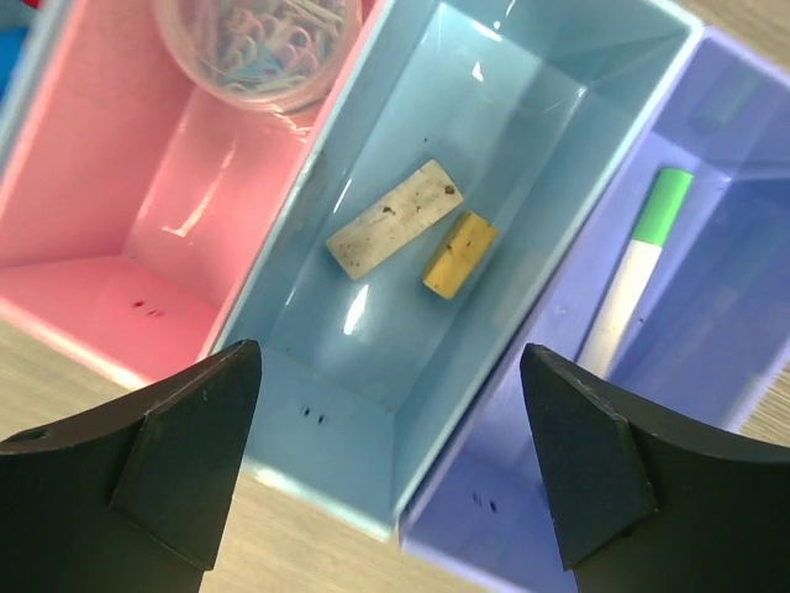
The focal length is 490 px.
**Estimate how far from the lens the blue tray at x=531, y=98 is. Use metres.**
0.190 m.

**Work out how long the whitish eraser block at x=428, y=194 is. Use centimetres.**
5.4 cm.

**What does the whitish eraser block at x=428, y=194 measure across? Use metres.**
0.019 m.

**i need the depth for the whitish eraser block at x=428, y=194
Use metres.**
0.185 m.

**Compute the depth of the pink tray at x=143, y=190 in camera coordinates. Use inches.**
7.8 in.

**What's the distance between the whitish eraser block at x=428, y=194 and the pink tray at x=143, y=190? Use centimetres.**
11.8 cm.

